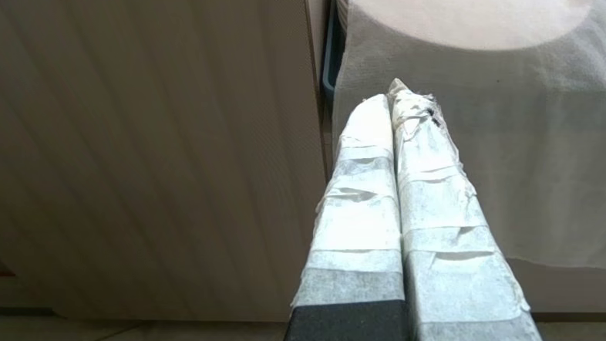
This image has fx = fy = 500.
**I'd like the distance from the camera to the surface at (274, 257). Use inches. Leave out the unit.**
22.4

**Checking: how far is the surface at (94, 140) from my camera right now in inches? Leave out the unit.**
17.7

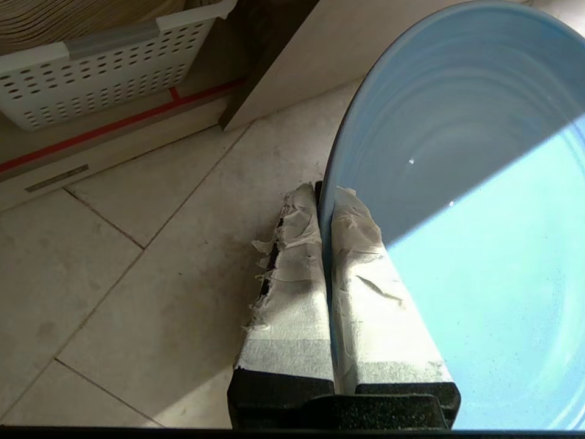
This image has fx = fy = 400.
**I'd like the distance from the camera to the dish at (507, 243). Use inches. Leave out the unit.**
6.9

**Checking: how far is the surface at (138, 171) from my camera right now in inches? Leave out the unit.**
22.4

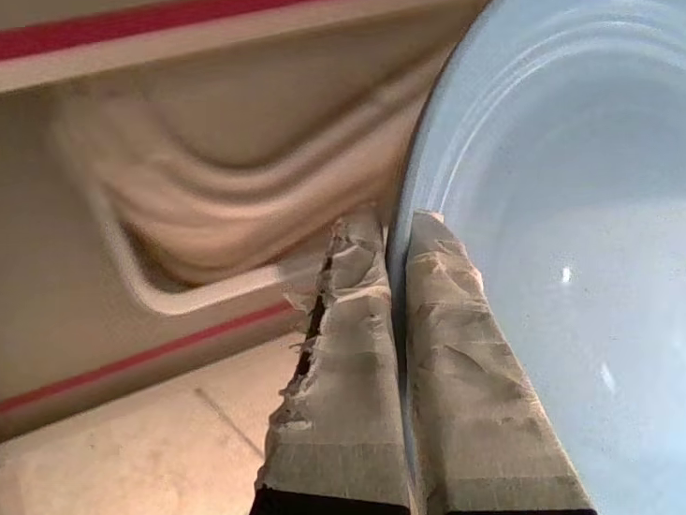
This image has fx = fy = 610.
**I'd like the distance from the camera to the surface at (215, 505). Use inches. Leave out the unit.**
23.4

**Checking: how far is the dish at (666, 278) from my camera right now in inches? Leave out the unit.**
7.4

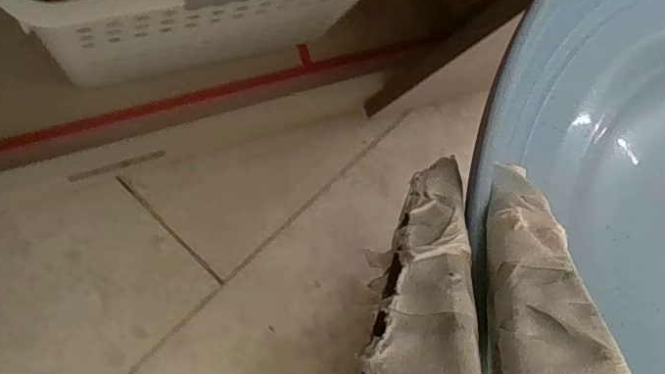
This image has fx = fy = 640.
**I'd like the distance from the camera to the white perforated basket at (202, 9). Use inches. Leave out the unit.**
15.1

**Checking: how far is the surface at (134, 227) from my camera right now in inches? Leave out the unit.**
23.1

